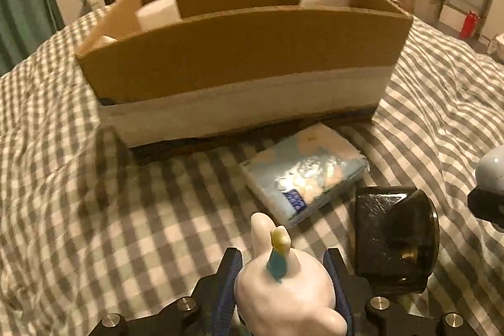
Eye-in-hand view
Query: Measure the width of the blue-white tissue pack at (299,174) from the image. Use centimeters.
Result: About 5.2 centimeters.
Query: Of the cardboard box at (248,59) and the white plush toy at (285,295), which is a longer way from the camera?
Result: The cardboard box is the farther one.
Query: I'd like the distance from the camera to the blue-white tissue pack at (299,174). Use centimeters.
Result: The depth is 16.1 centimeters.
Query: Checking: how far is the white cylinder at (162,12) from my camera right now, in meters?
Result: Somewhere near 0.140 meters.
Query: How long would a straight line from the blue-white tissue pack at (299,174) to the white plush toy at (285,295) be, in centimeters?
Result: Somewhere around 9.5 centimeters.
